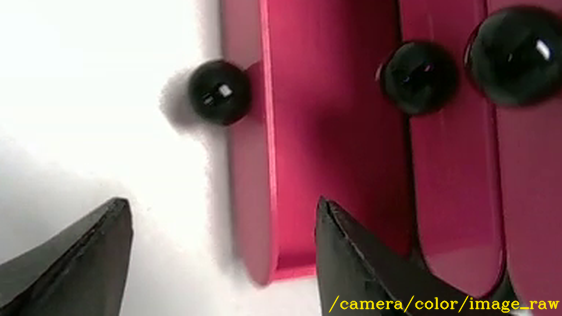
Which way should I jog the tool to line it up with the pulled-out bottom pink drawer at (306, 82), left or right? Right.
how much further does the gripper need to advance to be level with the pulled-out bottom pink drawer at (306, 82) 13.4 centimetres.
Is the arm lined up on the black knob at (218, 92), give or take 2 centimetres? No.
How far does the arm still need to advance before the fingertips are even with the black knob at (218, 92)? 9.6 centimetres.
